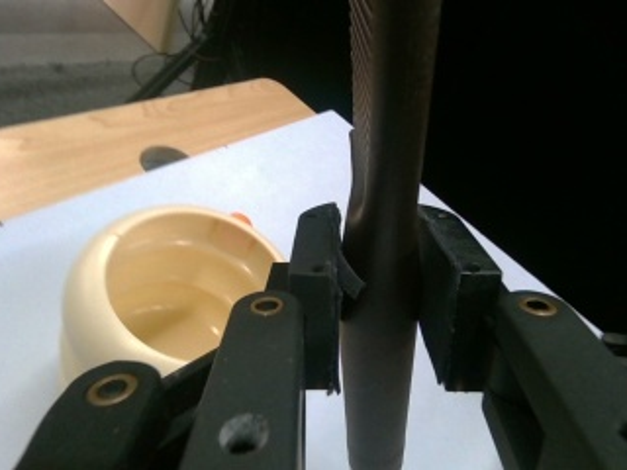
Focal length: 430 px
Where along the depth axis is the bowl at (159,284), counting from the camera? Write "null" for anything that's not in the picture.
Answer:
About 240 mm
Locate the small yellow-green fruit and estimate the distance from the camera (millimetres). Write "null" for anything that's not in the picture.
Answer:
null
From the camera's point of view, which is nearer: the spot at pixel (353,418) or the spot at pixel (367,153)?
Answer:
The spot at pixel (367,153)
